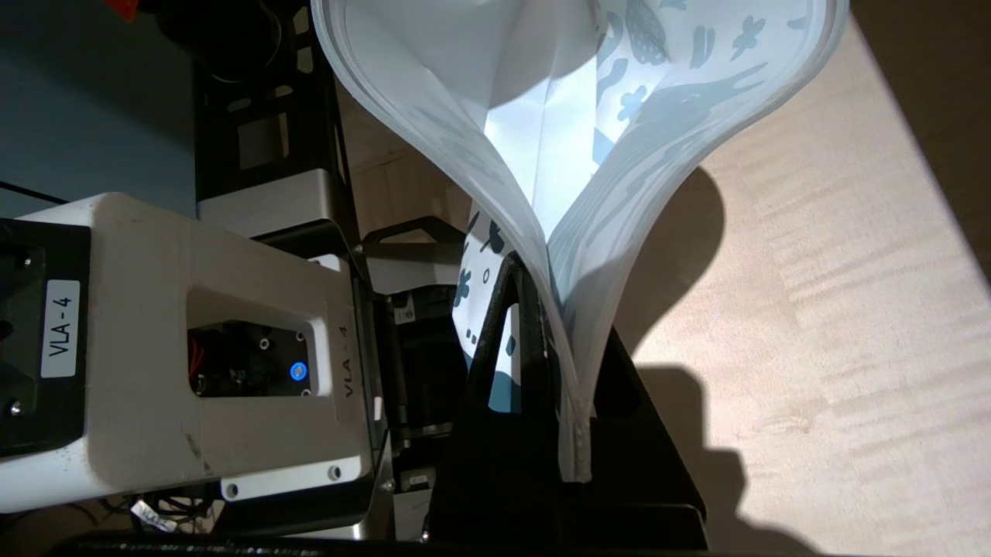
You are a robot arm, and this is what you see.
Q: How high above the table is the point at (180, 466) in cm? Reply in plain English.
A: It's 7.3 cm up.
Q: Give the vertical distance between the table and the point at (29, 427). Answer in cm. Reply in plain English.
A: Its height is 13.3 cm.
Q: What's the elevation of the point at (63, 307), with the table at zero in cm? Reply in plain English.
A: It's 12.7 cm up.
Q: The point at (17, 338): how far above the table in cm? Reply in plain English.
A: It's 13.6 cm up.
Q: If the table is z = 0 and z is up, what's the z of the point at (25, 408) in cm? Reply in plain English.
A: Its height is 13.3 cm.
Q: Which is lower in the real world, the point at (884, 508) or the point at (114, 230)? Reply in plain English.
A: It's the point at (884, 508).
